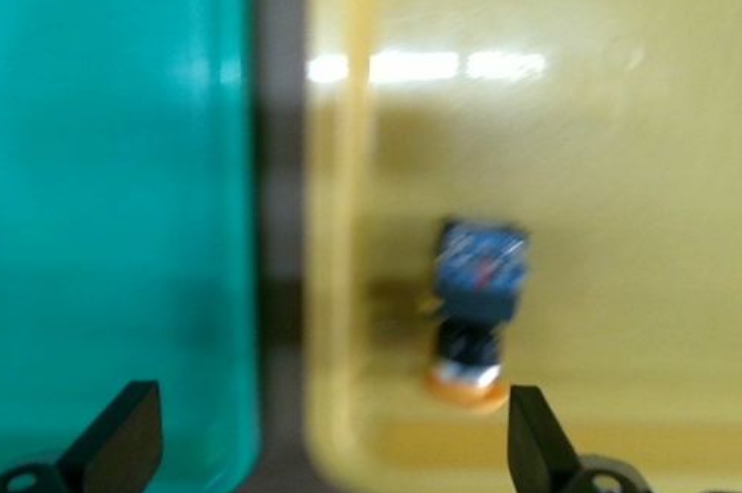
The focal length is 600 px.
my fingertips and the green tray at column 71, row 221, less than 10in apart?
Yes

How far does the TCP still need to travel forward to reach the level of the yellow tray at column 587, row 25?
10.5cm more.

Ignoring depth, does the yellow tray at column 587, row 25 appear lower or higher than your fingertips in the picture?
In the picture, the yellow tray at column 587, row 25 appears higher than the fingertips.

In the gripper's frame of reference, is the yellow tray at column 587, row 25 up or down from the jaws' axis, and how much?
Shift 11.7cm up.

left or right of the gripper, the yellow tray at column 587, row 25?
The yellow tray at column 587, row 25? right.

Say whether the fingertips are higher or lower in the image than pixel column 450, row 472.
The fingertips are higher in the image.

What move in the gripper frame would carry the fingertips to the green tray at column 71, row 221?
You'd move 12.9cm left, 3.0cm up and 11.2cm forward.

